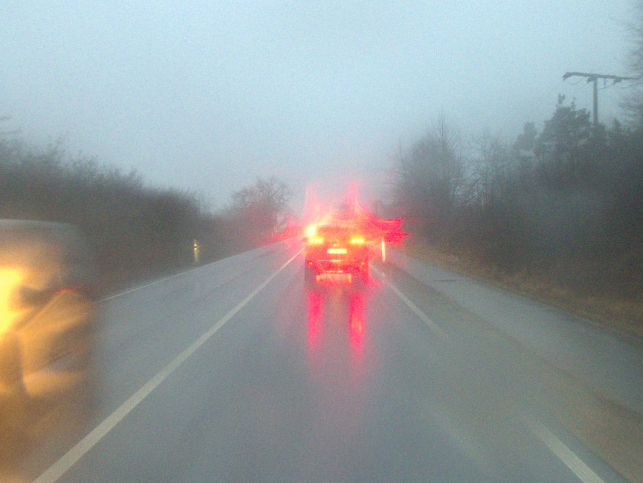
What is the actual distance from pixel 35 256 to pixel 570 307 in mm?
11865

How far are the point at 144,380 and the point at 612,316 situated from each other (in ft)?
34.6

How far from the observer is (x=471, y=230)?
41162 millimetres

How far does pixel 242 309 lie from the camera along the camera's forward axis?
51.1ft

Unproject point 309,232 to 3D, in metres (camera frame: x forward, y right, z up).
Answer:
(21.43, -0.31, 0.22)

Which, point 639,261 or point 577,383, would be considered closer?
point 577,383

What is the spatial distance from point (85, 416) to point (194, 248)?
30632mm

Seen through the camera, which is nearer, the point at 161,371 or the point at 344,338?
the point at 161,371

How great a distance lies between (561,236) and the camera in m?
46.1

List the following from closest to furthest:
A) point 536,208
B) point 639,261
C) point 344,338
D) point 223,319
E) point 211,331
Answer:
point 211,331 → point 223,319 → point 639,261 → point 344,338 → point 536,208

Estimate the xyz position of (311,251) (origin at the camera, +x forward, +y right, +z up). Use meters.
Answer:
(21.45, -0.25, -0.25)

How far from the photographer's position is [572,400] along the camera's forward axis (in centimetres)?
782

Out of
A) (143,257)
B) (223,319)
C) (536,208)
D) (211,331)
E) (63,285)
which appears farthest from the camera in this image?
(536,208)

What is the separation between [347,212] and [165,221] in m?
30.2

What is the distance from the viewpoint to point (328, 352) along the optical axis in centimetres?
2134

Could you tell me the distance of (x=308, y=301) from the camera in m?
21.4

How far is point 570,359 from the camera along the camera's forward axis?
1064 cm

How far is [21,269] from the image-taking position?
842 centimetres

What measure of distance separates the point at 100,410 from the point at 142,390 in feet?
3.14

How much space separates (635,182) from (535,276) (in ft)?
74.8

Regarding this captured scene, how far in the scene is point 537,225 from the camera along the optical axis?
52.6 metres

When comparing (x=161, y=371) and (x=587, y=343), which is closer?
(x=161, y=371)

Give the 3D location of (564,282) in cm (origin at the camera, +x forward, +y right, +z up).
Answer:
(2264, 674, -109)
